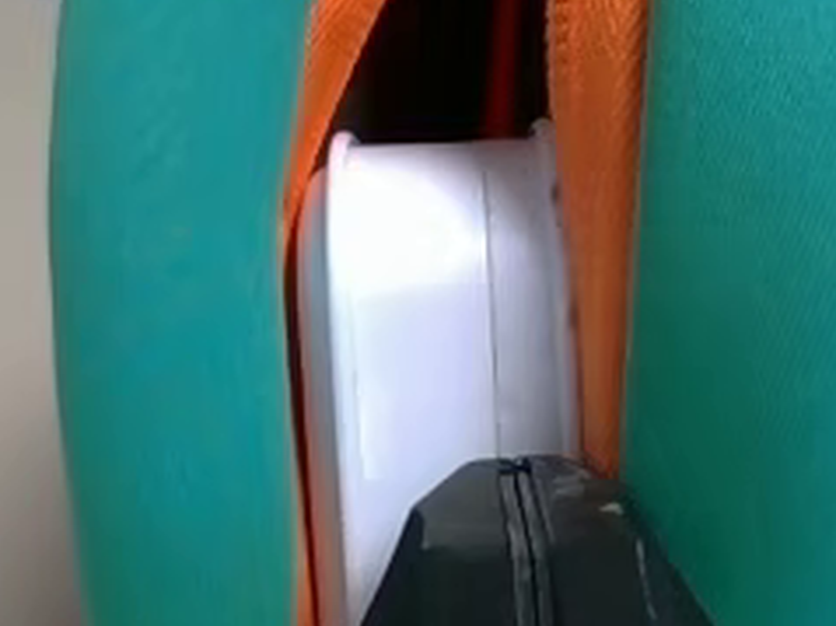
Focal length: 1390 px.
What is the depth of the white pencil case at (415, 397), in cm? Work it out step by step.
Physical size ≈ 2.4 cm
Edges: (308, 406), (573, 386)
Apparent size = √((573 - 308)² + (406 - 386)²) = 266 px
Distance from the camera = focal length × physical size / apparent size = 1390 × 2.4 / 266 = 12.5 cm
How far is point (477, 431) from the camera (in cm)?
12.3
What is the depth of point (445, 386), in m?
0.123
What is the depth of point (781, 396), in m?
0.116
